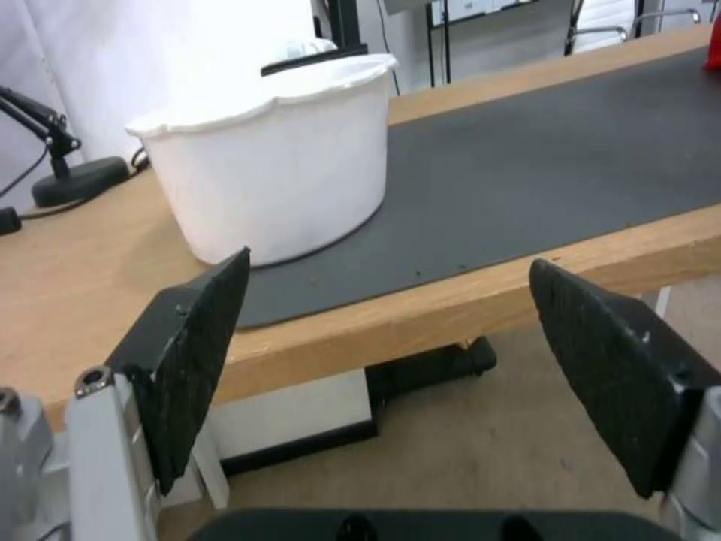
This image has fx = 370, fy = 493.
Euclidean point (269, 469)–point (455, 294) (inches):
44
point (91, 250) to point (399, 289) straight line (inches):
15
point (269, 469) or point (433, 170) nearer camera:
point (433, 170)
